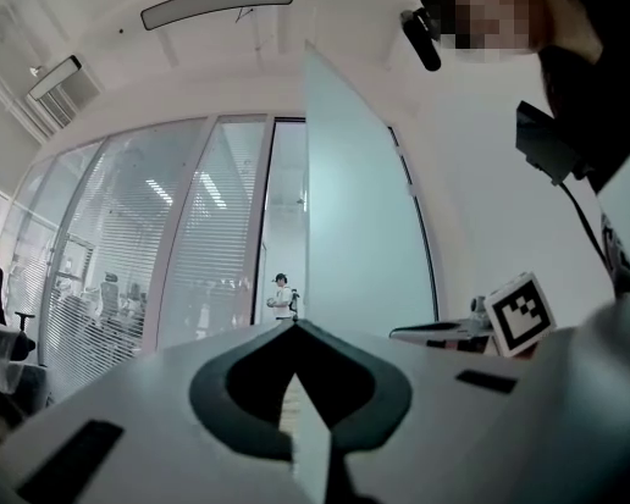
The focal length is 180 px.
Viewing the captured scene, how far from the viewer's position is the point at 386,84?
4.640 feet

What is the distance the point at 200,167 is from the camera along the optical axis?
90.9 centimetres

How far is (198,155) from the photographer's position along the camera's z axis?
0.927 m

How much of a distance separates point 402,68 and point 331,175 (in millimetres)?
2346

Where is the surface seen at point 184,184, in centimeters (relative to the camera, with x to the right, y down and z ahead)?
(-75.1, -37.5, 86.5)

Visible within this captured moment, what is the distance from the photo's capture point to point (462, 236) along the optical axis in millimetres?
970

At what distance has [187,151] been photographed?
928mm

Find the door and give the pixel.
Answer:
(360,245)

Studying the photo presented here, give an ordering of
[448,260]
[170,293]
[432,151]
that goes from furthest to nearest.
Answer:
[432,151] → [448,260] → [170,293]

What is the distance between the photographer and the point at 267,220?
930 millimetres

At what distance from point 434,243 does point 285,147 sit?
1.115 metres

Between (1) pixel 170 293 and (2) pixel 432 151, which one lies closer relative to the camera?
(1) pixel 170 293

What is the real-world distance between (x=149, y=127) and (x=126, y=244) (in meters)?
1.075

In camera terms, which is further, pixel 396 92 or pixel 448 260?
pixel 396 92

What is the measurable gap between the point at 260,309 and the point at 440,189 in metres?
1.272

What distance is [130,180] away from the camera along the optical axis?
2.704ft

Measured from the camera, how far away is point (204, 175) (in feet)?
2.952

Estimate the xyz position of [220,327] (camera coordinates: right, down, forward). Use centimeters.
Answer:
(-40.1, 33.9, 72.2)
